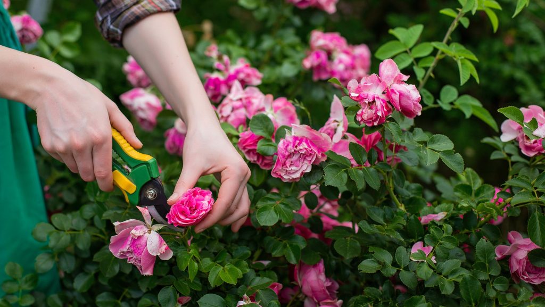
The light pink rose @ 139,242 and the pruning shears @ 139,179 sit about 2.9 inches from each other.
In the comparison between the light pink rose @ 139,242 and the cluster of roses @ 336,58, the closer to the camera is the light pink rose.
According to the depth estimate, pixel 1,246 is 40.6 inches from the camera.
